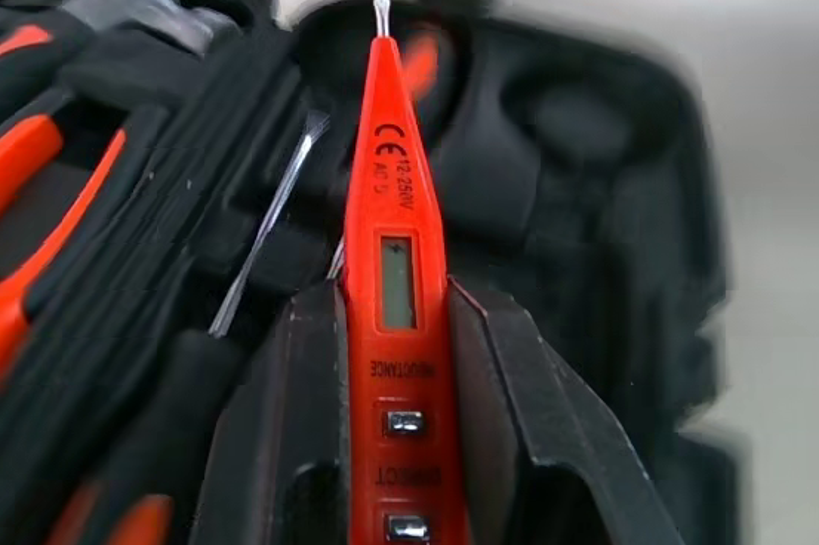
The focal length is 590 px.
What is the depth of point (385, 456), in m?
0.079
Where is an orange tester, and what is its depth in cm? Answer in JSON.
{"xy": [408, 499], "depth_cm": 7.8}
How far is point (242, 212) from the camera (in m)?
0.154
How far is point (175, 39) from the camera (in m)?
0.195
